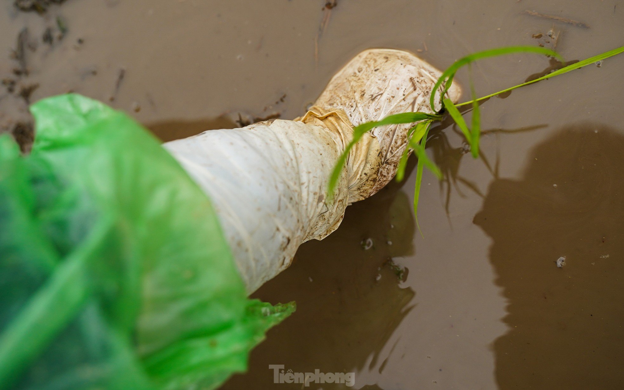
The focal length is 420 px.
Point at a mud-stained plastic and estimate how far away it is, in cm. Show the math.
Position in the image: (304, 161)
Opposite edges: (222, 226), (432, 66)
Size in the image = √((432 - 222)² + (226 - 66)²) = 264 px
Actual size ≈ 18.6 cm
Depth = focal length · actual size / size in the image = 420 · 18.6 / 264 = 29.6 cm
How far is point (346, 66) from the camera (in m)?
0.44
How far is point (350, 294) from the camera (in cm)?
42.2
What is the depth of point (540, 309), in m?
0.40
